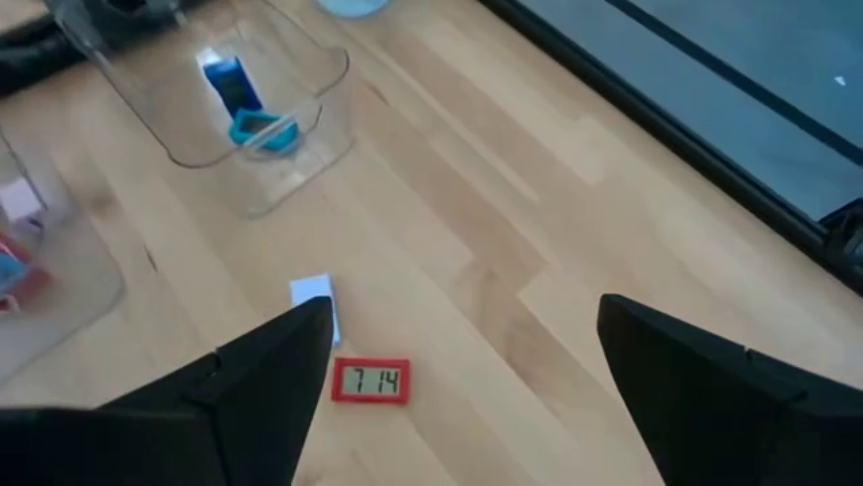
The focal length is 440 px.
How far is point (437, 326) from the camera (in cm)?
38.6
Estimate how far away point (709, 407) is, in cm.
7.1
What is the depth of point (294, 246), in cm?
41.8
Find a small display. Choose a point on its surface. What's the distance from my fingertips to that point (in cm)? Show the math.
Where the fingertips would meet: pixel (472, 315), depth ≈ 10.9 cm
Small display: pixel (371, 382), depth ≈ 35.8 cm
Ahead = object depth − fingertip depth = 35.8 − 10.9 = 24.9 cm
Right of the fingertips ≈ -5.8 cm
Down from the fingertips ≈ 9.7 cm
Distance = √(ahead² + right² + down²) = √(24.9² + (-5.8)² + 9.7²) = 27.3 cm
